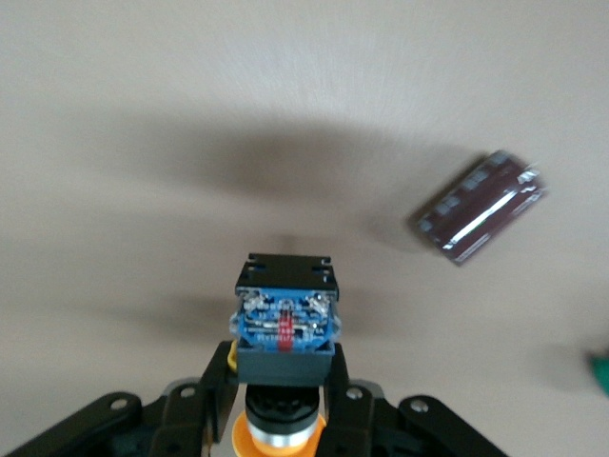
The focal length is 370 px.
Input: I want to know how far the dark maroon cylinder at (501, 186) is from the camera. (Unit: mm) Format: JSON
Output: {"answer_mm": 164}
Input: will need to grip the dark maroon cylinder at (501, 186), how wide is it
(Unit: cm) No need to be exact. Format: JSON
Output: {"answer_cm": 3}
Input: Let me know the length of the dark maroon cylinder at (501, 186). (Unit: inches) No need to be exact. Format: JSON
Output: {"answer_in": 2}
